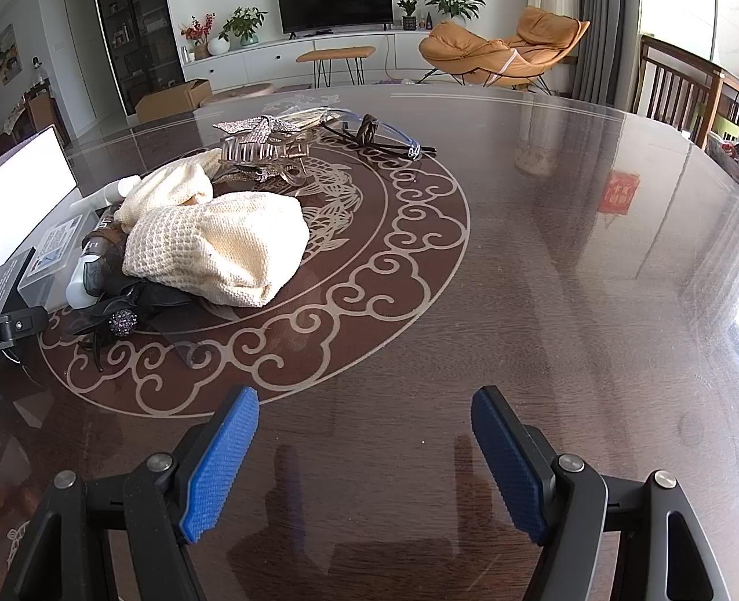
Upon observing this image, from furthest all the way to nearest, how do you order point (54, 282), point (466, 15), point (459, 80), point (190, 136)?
point (466, 15) → point (459, 80) → point (190, 136) → point (54, 282)

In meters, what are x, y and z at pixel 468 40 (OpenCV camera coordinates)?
(0.581, -1.495, 1.600)

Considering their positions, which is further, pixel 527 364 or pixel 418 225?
pixel 418 225

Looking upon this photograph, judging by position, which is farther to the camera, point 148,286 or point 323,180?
point 323,180

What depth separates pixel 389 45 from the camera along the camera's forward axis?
2.128 metres

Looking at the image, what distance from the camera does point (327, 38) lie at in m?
2.123

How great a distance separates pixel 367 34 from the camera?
81.94 inches

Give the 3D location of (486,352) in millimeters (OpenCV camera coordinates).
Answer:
(52, 23, 152)

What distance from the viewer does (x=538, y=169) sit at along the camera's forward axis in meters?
0.268

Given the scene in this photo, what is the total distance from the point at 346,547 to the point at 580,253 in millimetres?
203

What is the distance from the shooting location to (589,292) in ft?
0.564

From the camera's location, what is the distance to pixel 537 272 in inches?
7.26

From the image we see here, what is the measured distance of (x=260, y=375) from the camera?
0.496ft

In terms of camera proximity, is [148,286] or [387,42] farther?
[387,42]

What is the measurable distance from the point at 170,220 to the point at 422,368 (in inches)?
5.73

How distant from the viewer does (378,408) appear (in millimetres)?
138

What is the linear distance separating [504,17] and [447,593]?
10.089 ft

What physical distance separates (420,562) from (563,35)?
2.128 metres

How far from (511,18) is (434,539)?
120.81 inches

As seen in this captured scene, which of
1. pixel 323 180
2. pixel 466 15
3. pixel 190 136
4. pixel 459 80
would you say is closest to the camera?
pixel 323 180

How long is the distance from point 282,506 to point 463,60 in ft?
5.990

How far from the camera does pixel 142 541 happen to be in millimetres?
44

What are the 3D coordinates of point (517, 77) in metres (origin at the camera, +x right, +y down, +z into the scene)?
(0.736, -1.092, 1.391)
